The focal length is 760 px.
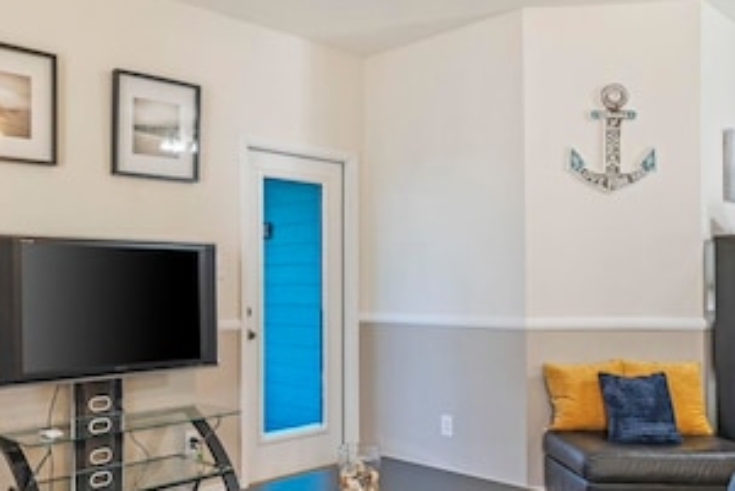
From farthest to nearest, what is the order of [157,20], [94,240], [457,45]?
[457,45] → [157,20] → [94,240]

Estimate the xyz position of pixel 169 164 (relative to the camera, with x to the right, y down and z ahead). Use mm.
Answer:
(-1003, -405, 3720)

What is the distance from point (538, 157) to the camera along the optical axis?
167 inches

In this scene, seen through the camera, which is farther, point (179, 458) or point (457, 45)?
point (457, 45)

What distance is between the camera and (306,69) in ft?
14.9

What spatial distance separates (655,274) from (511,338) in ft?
2.66

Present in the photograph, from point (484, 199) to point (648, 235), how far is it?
0.85 metres

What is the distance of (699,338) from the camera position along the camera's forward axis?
4264 millimetres

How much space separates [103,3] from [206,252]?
1279 mm

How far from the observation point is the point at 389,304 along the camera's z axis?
4.78m

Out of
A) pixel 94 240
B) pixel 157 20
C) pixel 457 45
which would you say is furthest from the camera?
pixel 457 45

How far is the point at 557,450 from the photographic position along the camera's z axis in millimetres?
3857

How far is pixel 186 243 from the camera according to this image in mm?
3591

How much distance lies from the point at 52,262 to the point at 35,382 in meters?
0.49

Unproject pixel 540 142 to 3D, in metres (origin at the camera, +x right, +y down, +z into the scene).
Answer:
(0.89, -0.54, 4.25)

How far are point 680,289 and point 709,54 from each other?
126 centimetres

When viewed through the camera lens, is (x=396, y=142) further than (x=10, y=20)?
Yes

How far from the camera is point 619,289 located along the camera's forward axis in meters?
4.26

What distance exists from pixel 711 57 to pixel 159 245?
10.2 feet

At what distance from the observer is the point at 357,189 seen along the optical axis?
4.88m

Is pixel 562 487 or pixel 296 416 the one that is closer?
pixel 562 487

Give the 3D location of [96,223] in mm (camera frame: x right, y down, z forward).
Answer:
(-1276, -104, 3408)

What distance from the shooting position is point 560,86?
14.0ft
